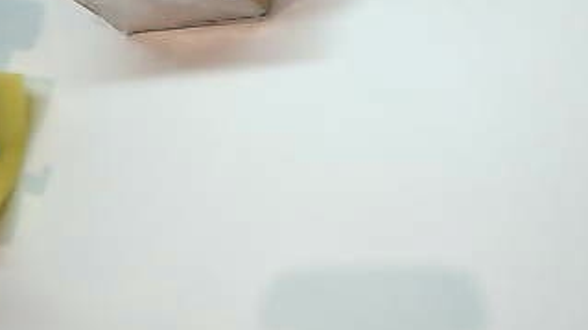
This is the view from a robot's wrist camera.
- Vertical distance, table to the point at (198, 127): 0.0cm
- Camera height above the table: 30.8cm
